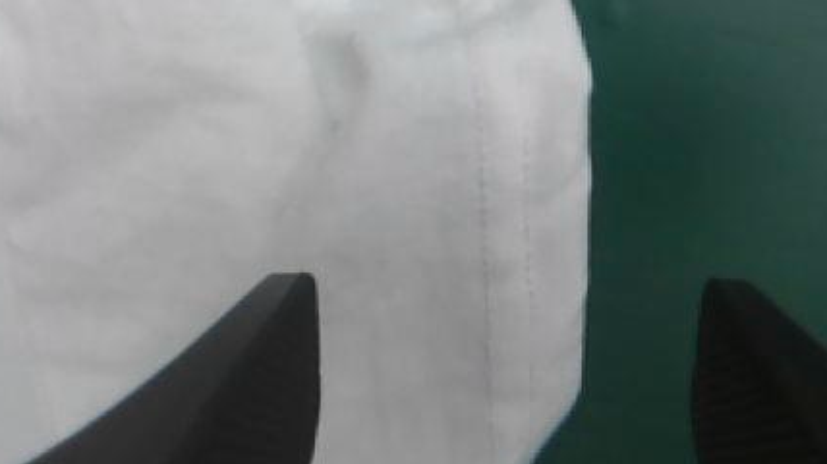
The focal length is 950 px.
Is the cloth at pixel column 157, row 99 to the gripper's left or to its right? Left!
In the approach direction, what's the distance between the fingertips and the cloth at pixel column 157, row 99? Estimated 1.8 in.
